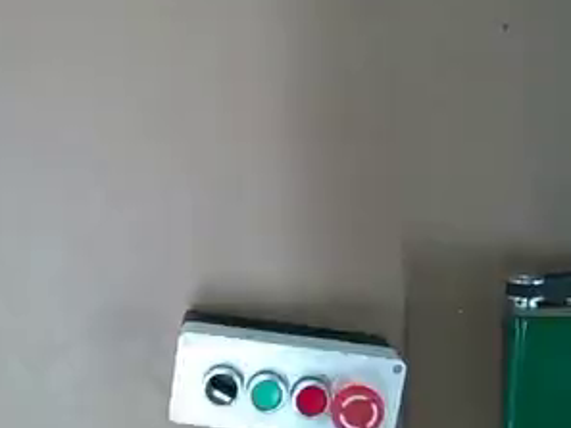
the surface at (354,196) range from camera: 0.610 metres.
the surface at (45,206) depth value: 0.586 metres.
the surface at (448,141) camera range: 0.612 metres.
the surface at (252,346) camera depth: 0.548 metres.
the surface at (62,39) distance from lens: 0.573 metres.
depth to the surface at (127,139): 0.587 metres.
